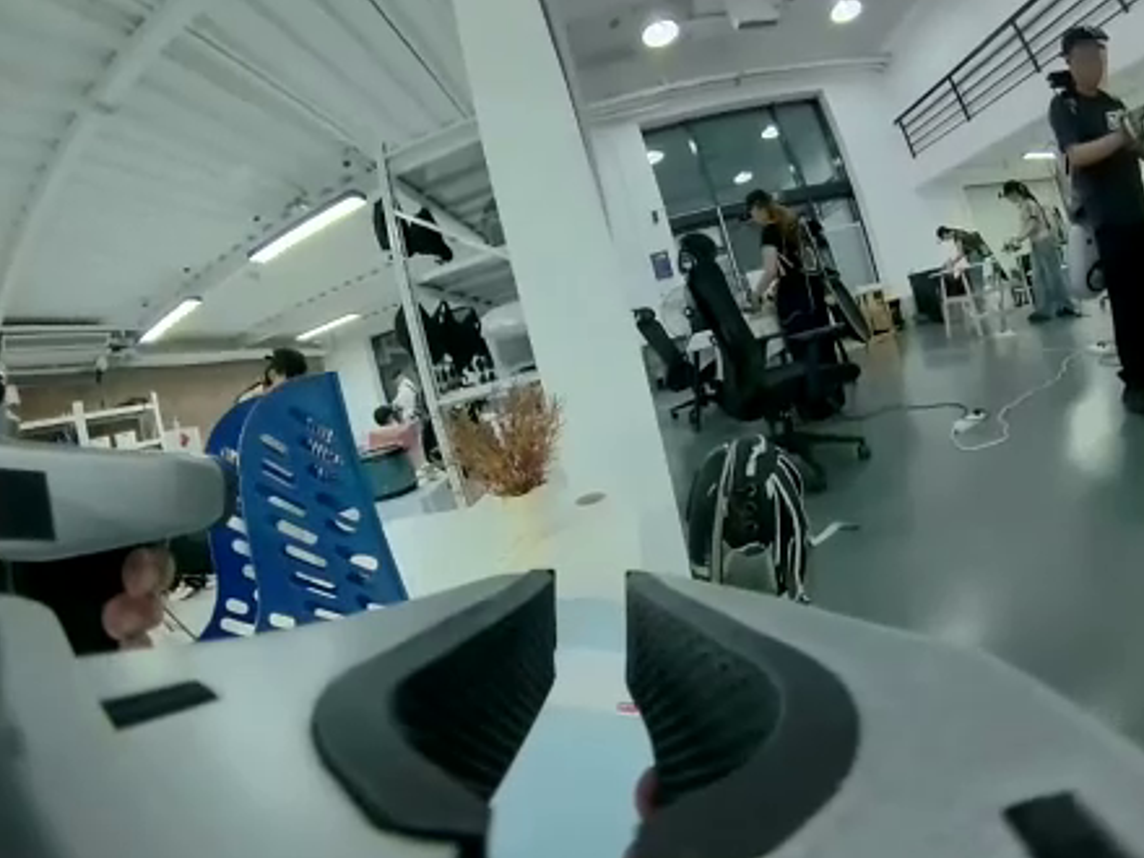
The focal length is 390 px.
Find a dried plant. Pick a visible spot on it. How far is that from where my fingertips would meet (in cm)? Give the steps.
Where the fingertips would meet: at (553, 566), depth ≈ 10.7 cm
Dried plant: at (503, 451), depth ≈ 58.9 cm
Ahead = object depth − fingertip depth = 58.9 − 10.7 = 48.2 cm
Right of the fingertips ≈ -10.7 cm
Down from the fingertips ≈ 5.3 cm
Straight-line distance = √(ahead² + right² + down²) = √(48.2² + (-10.7)² + 5.3²) = 49.7 cm
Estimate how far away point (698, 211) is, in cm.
596.4
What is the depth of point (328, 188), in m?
2.690
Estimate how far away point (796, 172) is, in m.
5.478
